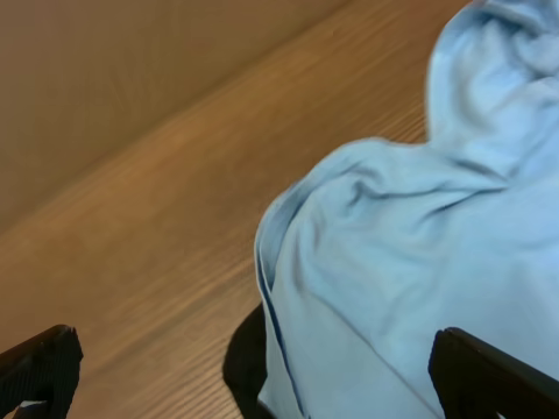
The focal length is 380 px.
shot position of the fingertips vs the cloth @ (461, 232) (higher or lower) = lower
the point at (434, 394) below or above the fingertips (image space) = below
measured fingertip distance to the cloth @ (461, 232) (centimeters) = 17.4
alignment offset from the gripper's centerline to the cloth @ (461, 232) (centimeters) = right: 11.9; down: 3.2
